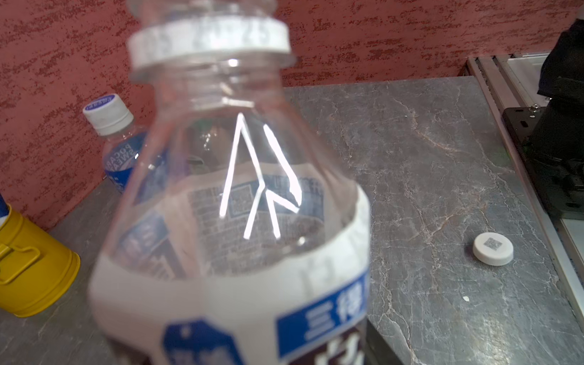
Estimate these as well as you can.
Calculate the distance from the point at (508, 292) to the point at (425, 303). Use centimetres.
7.6 cm

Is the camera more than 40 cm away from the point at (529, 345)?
no

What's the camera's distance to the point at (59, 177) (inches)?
17.5 in

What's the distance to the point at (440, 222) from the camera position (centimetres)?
30.2 cm

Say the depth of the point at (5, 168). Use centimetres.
37.2 cm

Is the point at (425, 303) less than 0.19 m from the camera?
no

